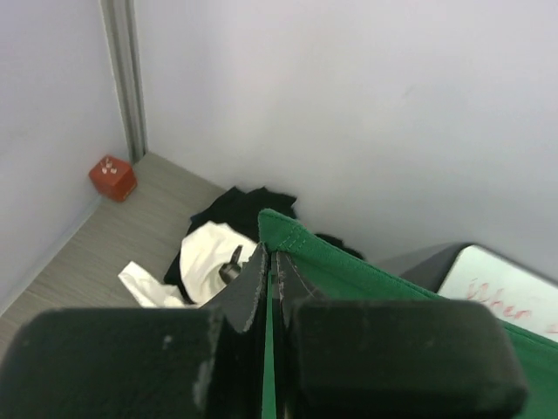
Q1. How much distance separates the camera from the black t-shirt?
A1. 0.598 meters

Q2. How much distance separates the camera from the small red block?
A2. 0.605 meters

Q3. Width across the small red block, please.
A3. 0.077 meters

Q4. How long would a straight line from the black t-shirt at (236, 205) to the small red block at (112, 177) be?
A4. 0.228 meters

